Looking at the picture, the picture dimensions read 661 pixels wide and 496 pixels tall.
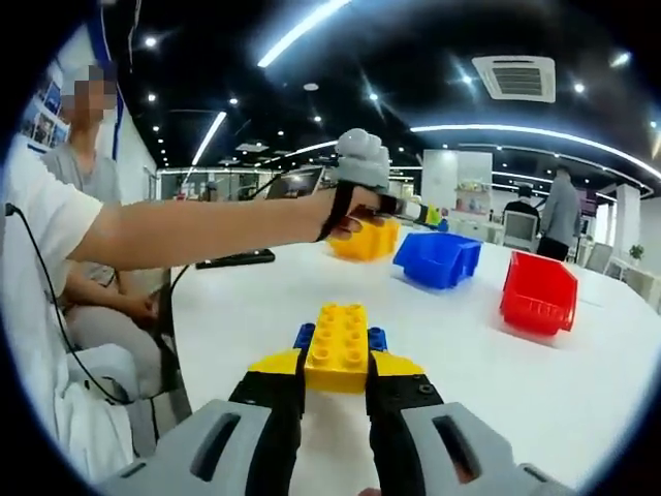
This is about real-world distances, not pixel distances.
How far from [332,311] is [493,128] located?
4395 millimetres

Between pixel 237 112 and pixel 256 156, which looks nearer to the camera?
pixel 237 112

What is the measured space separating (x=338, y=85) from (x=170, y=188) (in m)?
5.175

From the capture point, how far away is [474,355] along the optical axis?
16.7 centimetres

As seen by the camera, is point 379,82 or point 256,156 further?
point 256,156

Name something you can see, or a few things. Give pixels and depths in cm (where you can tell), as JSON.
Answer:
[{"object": "yellow block", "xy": [336, 345], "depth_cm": 11.0}, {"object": "red bin", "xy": [539, 295]}, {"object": "yellow bin", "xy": [366, 240], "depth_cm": 47.6}, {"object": "blue block", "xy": [302, 334]}, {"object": "white table", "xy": [578, 382]}]

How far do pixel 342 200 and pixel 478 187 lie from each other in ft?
13.486

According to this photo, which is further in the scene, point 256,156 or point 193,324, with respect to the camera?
point 256,156

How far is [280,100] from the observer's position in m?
3.060

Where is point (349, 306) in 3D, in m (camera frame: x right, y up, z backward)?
(0.010, -0.039, -0.147)

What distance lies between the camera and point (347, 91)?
2.743 meters

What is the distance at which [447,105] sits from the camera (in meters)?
2.597

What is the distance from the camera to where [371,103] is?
120.55 inches

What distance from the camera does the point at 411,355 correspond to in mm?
179

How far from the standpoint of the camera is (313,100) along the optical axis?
3092 millimetres

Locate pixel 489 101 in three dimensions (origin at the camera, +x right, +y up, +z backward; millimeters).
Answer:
(2293, 2205, -2044)

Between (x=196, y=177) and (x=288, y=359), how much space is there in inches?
252.16

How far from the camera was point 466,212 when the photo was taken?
11.272 feet
